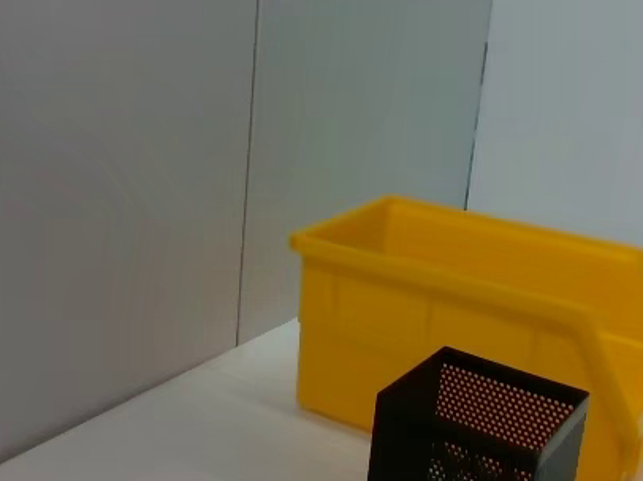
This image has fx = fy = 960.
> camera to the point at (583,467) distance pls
541 millimeters.
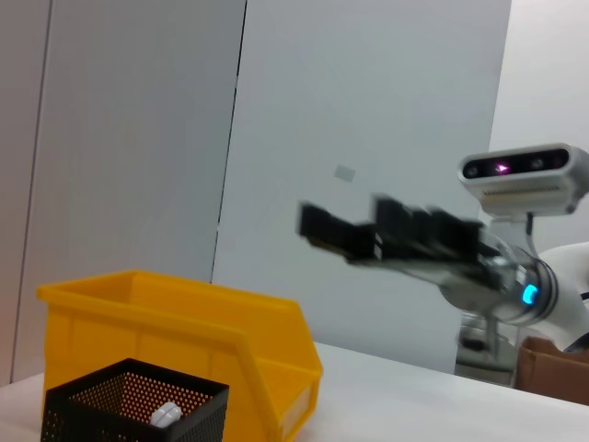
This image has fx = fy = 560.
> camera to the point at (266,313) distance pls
541 millimeters.
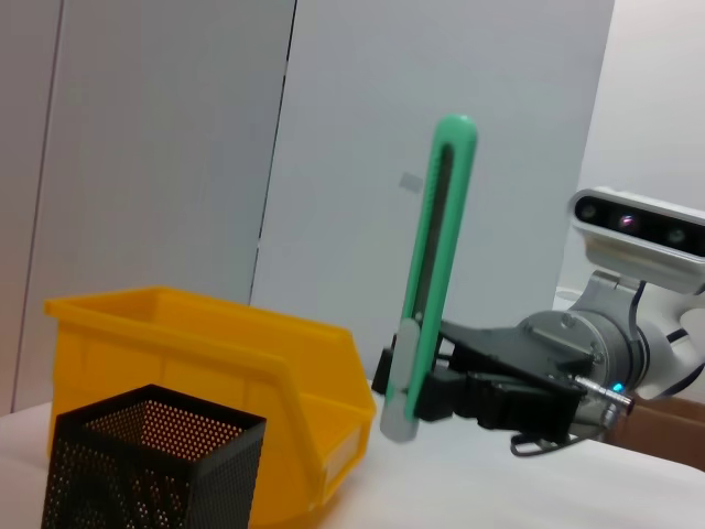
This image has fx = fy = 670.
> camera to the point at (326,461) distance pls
440 millimeters.
